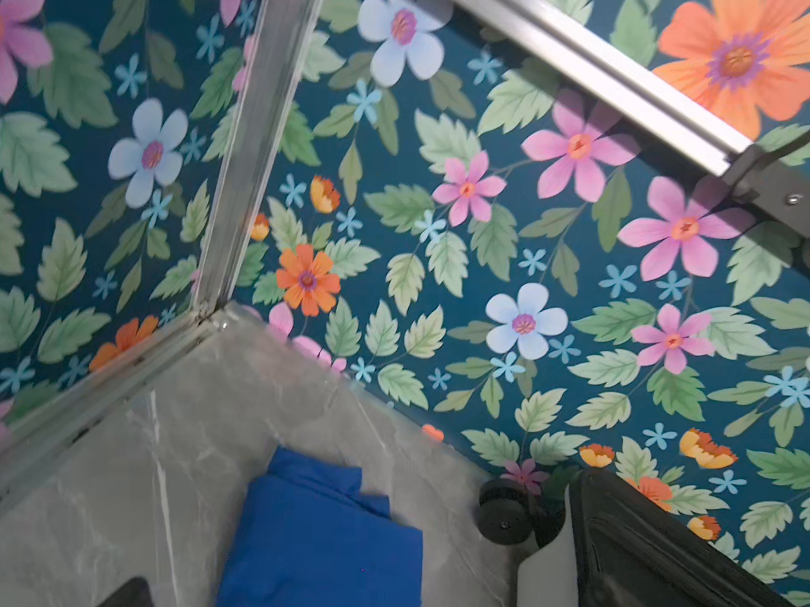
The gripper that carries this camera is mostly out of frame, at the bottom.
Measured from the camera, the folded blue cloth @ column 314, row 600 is 34.9 cm away.
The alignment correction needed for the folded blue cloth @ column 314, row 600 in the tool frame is 4.7 cm to the left and 23.5 cm down.
